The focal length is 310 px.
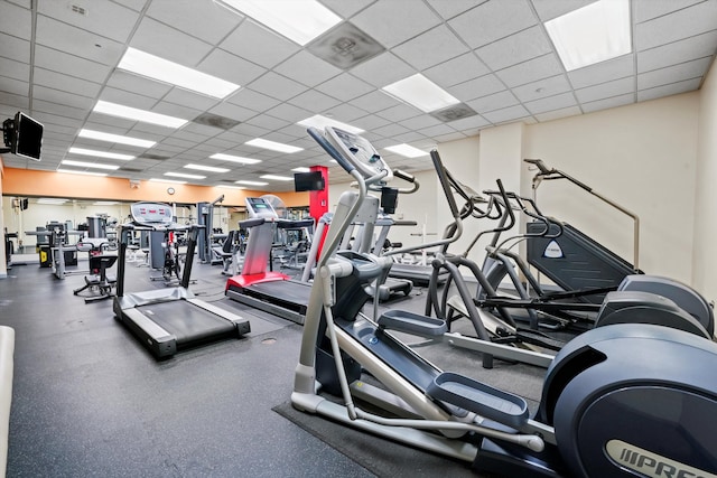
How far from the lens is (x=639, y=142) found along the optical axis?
4520 mm

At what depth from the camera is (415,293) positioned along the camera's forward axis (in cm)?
477

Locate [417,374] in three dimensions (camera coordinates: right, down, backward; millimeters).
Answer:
(289, 665, -1508)

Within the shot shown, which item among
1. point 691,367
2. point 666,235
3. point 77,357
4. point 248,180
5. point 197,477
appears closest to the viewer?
point 691,367

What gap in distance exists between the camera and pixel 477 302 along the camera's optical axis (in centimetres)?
255

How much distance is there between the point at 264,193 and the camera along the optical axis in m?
13.9

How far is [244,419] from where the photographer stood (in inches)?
64.1

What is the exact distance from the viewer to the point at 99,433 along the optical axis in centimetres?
151

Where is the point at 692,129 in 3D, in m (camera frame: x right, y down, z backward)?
(4.50, -1.48, -4.13)

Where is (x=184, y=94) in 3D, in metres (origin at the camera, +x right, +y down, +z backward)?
(-2.40, -1.99, -4.24)

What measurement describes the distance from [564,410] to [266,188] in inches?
528

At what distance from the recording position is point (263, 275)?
4410mm

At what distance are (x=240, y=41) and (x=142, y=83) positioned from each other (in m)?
1.75

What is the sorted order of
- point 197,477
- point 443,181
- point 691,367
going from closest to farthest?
1. point 691,367
2. point 197,477
3. point 443,181

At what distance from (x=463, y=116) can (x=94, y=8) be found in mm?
4738

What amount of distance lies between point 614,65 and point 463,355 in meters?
3.73

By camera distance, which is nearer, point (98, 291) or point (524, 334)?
point (524, 334)

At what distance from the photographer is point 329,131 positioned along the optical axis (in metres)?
1.45

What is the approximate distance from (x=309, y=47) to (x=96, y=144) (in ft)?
19.3

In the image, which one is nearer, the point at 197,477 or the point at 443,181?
the point at 197,477

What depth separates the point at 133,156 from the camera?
7305 mm

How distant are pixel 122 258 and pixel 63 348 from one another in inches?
41.4

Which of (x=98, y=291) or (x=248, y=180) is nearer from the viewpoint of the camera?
(x=98, y=291)
